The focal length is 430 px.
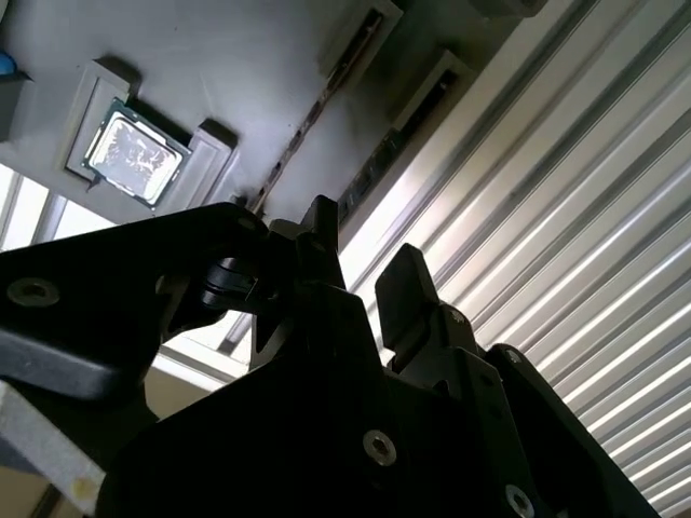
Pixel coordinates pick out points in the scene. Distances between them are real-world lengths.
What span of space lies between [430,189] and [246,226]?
0.131 meters

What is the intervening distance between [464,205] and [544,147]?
46mm

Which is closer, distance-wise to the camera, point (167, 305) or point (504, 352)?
point (167, 305)

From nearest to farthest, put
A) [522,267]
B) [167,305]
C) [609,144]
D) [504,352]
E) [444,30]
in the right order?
[167,305] → [504,352] → [444,30] → [609,144] → [522,267]

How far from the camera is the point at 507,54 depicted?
186 millimetres

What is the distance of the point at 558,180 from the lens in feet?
0.707

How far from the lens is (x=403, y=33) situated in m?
0.175

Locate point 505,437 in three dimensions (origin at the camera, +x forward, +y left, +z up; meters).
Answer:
(0.076, -0.029, -0.032)

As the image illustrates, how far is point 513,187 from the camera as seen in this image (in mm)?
217

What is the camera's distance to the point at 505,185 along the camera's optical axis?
216 mm

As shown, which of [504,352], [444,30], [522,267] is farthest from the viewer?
[522,267]

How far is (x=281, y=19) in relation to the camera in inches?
6.75

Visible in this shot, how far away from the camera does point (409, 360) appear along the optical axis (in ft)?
0.386

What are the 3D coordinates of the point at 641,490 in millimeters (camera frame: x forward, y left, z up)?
(356, -250, -196)

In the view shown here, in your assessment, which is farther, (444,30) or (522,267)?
(522,267)

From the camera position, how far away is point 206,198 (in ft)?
0.676

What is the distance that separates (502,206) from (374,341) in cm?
16.3

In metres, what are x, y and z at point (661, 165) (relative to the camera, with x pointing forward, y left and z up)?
(0.212, -0.159, 0.047)

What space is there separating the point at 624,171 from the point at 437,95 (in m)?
0.116

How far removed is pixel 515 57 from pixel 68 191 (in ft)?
0.716

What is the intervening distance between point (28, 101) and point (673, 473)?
50.0 centimetres

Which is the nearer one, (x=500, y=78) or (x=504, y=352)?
(x=504, y=352)

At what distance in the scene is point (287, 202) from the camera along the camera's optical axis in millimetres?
211
